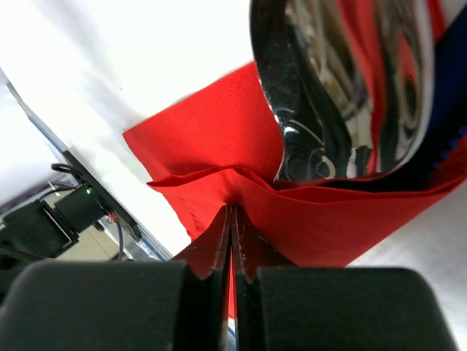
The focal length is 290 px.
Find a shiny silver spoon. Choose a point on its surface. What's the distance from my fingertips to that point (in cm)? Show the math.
Where the fingertips would meet: pixel (231, 209), depth ≈ 14.9 cm
Shiny silver spoon: pixel (314, 76), depth ≈ 7.2 cm
Ahead = object depth − fingertip depth = 7.2 − 14.9 = -7.7 cm
Right of the fingertips ≈ 2.2 cm
Down from the fingertips ≈ -4.3 cm
Distance = √(ahead² + right² + down²) = √((-7.7)² + 2.2² + (-4.3)²) = 9.1 cm
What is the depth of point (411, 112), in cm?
6.4
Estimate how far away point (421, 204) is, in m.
0.07
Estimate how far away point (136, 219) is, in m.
0.40
